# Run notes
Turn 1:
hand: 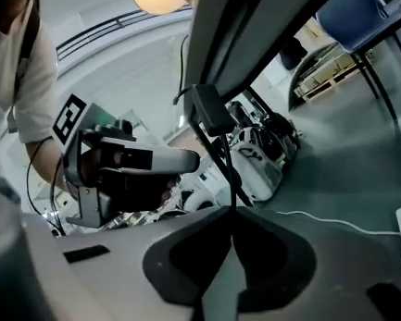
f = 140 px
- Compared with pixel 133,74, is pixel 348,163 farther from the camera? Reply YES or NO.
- NO
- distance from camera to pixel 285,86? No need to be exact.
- approximately 8ft
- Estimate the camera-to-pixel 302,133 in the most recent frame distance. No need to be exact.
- approximately 4ft
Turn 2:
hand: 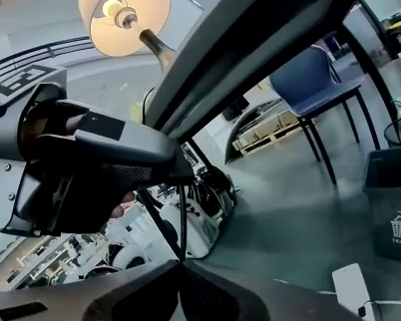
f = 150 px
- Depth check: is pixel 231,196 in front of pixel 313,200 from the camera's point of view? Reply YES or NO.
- NO
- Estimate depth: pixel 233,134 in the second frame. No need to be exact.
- approximately 8ft
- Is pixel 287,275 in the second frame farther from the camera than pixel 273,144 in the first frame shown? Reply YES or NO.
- NO
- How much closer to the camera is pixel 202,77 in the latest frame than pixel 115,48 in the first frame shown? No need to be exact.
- 4ft
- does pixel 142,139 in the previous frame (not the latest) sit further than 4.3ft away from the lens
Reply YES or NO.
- YES
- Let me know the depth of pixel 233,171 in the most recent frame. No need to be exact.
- approximately 7ft
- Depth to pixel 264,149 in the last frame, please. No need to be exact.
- approximately 7ft
